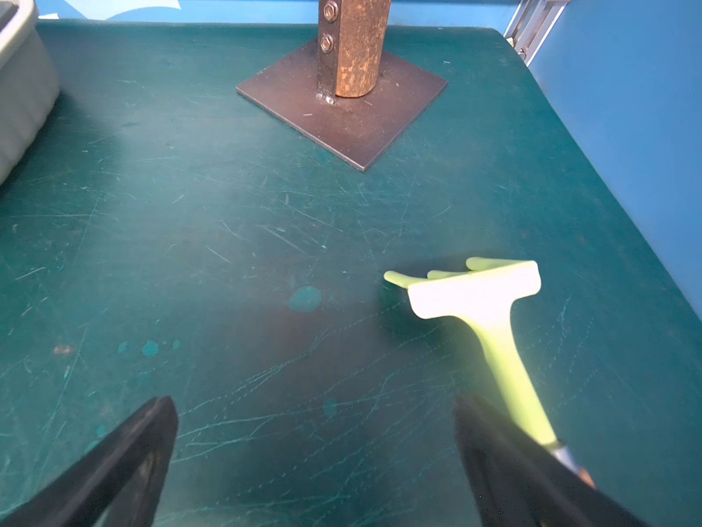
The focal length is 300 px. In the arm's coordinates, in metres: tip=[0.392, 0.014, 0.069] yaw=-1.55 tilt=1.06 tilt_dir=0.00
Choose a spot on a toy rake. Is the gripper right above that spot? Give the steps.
Toy rake: pixel (475, 292)
Going straight down, the gripper lands at: (303, 437)
Gap right in the image ≈ 0.085 m
Gap up in the image ≈ 0.058 m
Image right, in the arm's axes = (cos(yaw), sin(yaw)) = (cos(-1.55), sin(-1.55)) = (0.021, -1.000)
Image up, in the arm's axes = (-sin(yaw), cos(yaw)) = (1.000, 0.021)
Move = gap right · image right + gap up · image up = 0.085 · (0.021, -1.000) + 0.058 · (1.000, 0.021) = (0.060, -0.084) m
Goal = tip + move = (0.392, 0.014) + (0.060, -0.084) = (0.452, -0.070) m
Distance to move = √(0.060² + (-0.084)²) = 0.103 m
Lined up (within 0.02 m)? 0.103 ≥ 0.02, so no
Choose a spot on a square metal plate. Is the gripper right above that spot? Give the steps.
Square metal plate: pixel (344, 113)
Going straight down, the gripper lands at: (303, 437)
Gap right in the image ≈ 0.032 m
Gap up in the image ≈ 0.235 m
Image right, in the arm's axes = (cos(yaw), sin(yaw)) = (cos(-1.55), sin(-1.55)) = (0.021, -1.000)
Image up, in the arm's axes = (-sin(yaw), cos(yaw)) = (1.000, 0.021)
Move = gap right · image right + gap up · image up = 0.032 · (0.021, -1.000) + 0.235 · (1.000, 0.021) = (0.236, -0.027) m
Goal = tip + move = (0.392, 0.014) + (0.236, -0.027) = (0.628, -0.013) m
Distance to move = √(0.236² + (-0.027)²) = 0.238 m
Lined up (within 0.02 m)? 0.238 ≥ 0.02, so no
